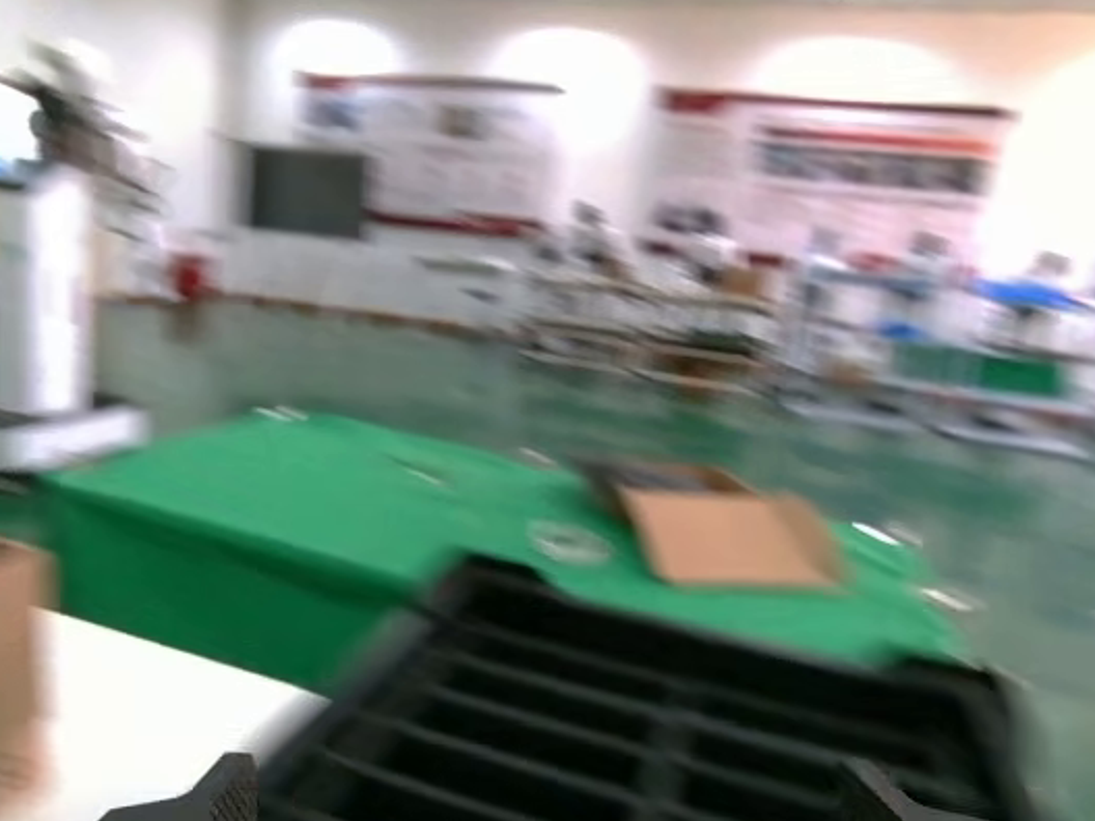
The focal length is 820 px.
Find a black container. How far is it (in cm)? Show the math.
Location: (536, 757)
Opposite edges: (291, 741), (1011, 741)
Size in the image = 1011 - 291 = 720 px
True size ≈ 36.3 cm
Distance = focal length × true size / size in the image = 820 × 36.3 / 720 = 41.3 cm
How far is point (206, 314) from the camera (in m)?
7.712
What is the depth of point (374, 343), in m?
7.534
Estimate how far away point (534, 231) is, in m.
7.242
